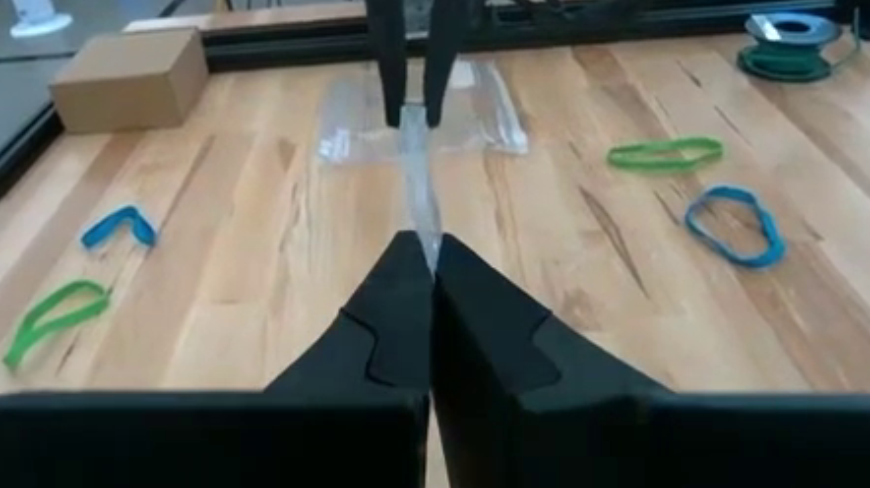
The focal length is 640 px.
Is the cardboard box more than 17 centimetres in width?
nope
